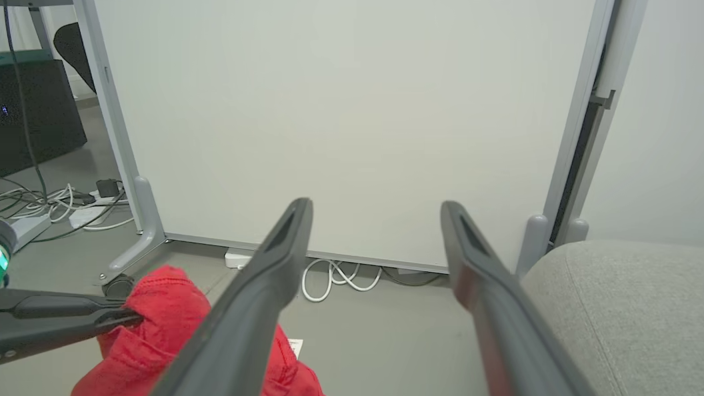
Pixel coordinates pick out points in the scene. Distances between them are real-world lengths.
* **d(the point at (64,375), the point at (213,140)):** 537 millimeters
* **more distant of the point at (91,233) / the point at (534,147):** the point at (91,233)
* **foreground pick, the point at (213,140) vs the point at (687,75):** the point at (687,75)
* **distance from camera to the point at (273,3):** 602 millimeters
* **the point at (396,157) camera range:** 676 millimeters
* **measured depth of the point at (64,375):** 635 millimeters
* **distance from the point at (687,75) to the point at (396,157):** 525 millimeters
